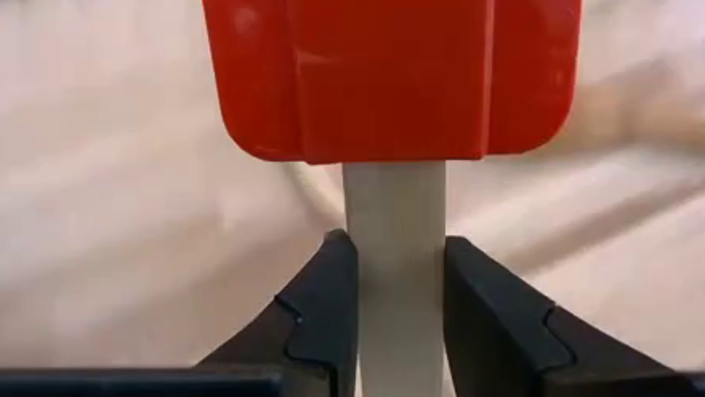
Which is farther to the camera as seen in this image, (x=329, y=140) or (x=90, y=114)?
(x=90, y=114)

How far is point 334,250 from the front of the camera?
95mm

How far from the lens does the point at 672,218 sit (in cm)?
31.6

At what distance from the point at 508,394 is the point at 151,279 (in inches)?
8.81

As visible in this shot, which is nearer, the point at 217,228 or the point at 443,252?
the point at 443,252

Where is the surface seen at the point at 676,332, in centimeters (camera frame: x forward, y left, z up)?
(31.5, -19.4, -8.0)

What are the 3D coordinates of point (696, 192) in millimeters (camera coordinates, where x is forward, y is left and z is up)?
(320, -212, 4)

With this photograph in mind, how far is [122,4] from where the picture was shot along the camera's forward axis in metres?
0.255

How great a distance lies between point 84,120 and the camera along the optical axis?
0.822 feet

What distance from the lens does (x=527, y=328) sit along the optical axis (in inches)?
2.64

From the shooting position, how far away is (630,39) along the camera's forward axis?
12.39 inches

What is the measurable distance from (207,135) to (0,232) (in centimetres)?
10.6

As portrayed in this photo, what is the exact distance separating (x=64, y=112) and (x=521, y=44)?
24.0 centimetres

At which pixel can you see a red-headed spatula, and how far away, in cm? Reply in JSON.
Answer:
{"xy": [388, 10], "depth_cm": 7.4}

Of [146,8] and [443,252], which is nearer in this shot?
[443,252]

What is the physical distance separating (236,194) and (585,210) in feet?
0.655

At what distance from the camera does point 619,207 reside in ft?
1.014

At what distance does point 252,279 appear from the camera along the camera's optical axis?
265 mm
